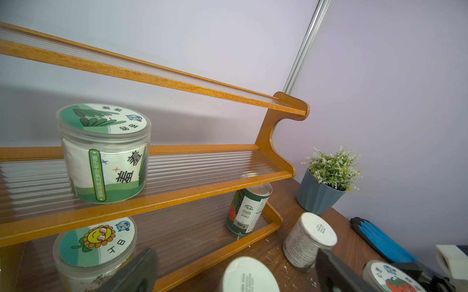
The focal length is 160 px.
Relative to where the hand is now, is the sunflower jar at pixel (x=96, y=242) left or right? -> Left.
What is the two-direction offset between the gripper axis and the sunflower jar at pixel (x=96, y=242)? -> Left 6.7 inches; down 3.6 inches.
